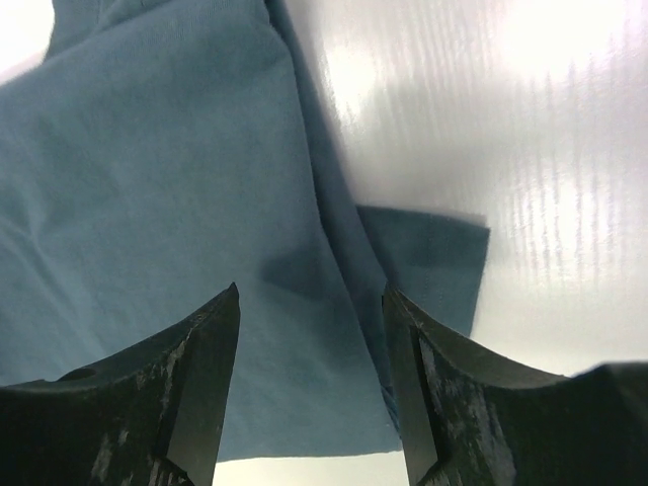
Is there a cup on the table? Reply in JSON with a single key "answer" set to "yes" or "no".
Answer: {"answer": "no"}
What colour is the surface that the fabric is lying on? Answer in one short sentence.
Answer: The surface is white.
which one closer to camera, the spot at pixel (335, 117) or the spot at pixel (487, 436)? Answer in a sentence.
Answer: The spot at pixel (487, 436) is the nearer one.
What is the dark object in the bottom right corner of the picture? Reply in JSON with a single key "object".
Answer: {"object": "gripper finger"}
